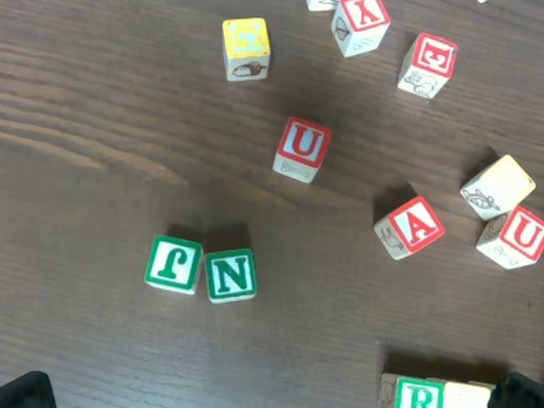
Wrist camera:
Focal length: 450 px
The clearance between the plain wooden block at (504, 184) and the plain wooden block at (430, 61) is 7 centimetres.
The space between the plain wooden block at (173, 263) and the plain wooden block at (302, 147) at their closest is 8 centimetres.
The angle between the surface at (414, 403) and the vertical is 88 degrees.
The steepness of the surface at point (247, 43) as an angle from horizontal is 5 degrees.
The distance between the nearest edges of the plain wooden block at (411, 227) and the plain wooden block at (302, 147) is 5 centimetres.
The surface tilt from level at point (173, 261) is 1 degree.
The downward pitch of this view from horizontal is 73 degrees.
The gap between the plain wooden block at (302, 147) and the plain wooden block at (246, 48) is 5 centimetres.
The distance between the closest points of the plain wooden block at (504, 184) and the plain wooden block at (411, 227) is 4 centimetres.
